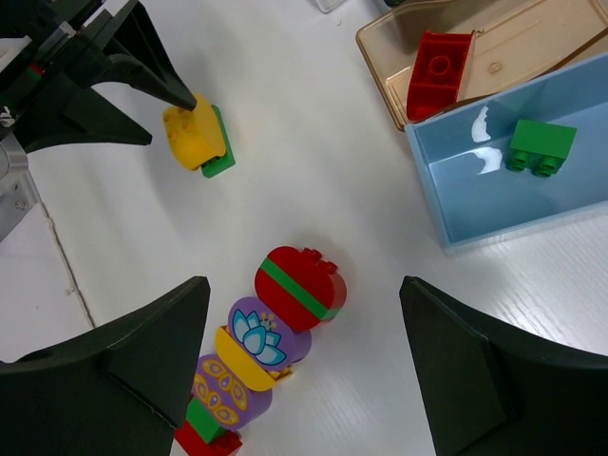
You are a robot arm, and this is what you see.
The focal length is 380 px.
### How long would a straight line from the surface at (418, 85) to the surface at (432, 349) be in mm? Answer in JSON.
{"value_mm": 187}

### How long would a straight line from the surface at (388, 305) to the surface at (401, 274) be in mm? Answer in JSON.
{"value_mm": 25}

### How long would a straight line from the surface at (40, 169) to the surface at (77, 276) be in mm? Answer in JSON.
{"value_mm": 154}

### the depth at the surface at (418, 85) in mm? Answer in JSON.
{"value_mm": 242}

